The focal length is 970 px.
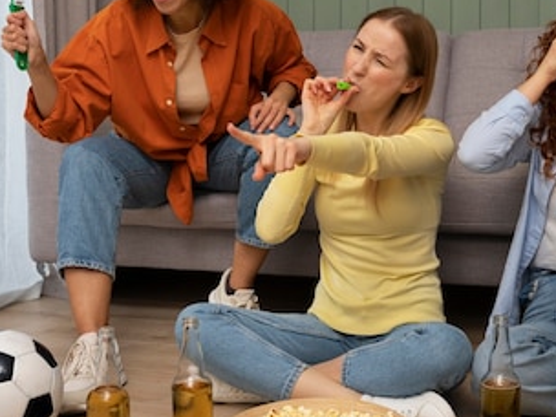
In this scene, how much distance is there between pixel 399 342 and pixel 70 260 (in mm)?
761

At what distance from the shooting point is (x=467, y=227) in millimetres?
2290

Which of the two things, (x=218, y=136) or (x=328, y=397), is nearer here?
(x=328, y=397)

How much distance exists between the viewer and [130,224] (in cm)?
264

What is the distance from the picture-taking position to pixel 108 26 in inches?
89.4

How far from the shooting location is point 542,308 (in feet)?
6.01

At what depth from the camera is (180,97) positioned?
7.56 ft

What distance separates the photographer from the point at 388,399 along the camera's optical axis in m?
1.67

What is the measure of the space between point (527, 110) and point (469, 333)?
2.61 feet

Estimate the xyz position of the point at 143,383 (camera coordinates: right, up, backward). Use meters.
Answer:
(-0.28, -0.36, -2.08)

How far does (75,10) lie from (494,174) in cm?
153

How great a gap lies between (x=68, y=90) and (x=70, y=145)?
124mm

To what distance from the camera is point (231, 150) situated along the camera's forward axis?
2339 millimetres

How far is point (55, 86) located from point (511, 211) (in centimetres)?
107

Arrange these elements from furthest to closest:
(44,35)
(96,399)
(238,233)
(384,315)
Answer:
(44,35) → (238,233) → (384,315) → (96,399)

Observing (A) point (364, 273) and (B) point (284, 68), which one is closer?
(A) point (364, 273)

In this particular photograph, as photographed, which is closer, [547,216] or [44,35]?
[547,216]

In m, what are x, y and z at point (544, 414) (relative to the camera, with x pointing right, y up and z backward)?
(0.48, -0.37, -1.71)

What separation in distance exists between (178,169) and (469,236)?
2.39ft

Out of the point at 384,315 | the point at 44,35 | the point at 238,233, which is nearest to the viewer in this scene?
the point at 384,315

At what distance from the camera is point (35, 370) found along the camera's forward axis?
163cm

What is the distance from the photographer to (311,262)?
247cm

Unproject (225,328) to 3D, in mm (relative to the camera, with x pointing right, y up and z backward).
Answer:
(-91, -213, -1751)
